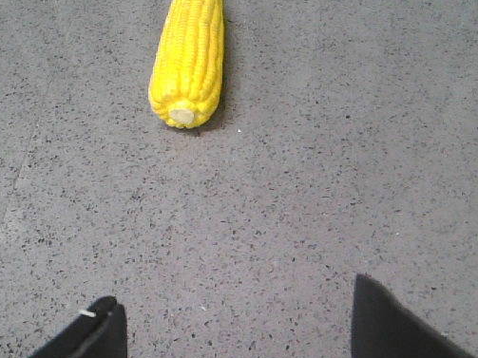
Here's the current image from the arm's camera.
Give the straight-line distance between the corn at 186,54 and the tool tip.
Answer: About 0.259 metres from the corn at 186,54.
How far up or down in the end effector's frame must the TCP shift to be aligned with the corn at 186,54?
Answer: Shift 0.051 metres up.
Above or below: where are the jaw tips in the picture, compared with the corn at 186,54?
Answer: In the picture, the jaw tips are below the corn at 186,54.
